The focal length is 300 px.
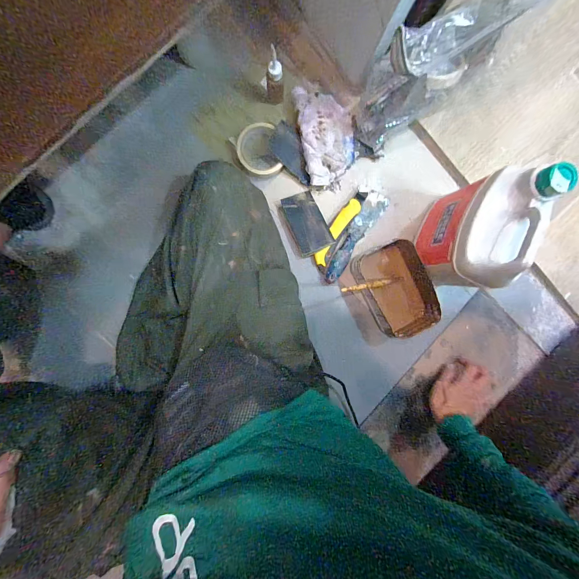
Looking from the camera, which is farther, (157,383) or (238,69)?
(238,69)

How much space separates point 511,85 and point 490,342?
0.525m

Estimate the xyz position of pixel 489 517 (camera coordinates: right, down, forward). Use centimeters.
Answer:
(27.0, 30.7, 40.2)

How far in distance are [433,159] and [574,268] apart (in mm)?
395

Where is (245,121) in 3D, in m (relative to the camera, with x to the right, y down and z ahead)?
(-0.090, -0.344, 0.611)

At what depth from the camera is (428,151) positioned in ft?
2.011

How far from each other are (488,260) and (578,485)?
1.212 ft

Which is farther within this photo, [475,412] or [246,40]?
[475,412]

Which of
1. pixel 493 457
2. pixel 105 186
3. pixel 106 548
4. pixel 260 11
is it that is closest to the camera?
pixel 106 548

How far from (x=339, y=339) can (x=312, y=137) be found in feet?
1.321

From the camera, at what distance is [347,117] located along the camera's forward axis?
59.3cm

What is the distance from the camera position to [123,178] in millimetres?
601

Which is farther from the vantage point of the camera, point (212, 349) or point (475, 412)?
point (475, 412)

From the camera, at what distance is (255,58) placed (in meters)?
0.561

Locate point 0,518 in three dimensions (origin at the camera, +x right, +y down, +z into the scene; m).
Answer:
(-0.260, 0.205, 0.268)

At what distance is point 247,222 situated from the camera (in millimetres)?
459

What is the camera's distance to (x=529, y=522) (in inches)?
14.81

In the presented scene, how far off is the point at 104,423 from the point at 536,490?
0.592m

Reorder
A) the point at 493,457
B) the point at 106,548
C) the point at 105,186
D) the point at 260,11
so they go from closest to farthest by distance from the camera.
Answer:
the point at 106,548 < the point at 493,457 < the point at 260,11 < the point at 105,186

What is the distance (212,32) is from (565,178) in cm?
59.9

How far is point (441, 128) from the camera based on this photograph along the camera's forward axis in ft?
1.975

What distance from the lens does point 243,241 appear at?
1.485ft

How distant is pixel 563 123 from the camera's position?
2.064ft
